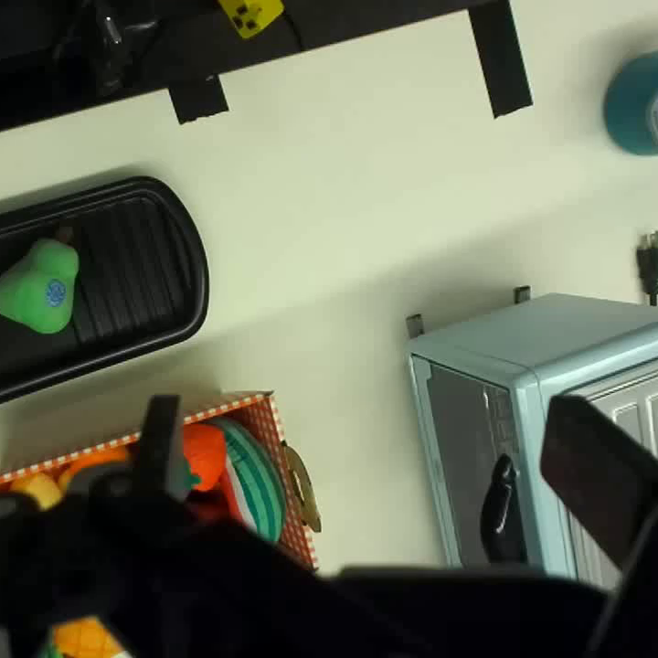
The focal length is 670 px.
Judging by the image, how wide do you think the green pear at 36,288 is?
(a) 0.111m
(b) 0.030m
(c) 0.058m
c
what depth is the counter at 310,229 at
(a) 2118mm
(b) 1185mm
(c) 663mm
c
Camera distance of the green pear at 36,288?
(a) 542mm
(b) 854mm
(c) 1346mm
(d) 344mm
a
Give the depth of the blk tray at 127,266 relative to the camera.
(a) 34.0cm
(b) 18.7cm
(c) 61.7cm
c
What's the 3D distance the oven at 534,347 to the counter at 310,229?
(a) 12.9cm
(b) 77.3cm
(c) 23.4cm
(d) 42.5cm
c
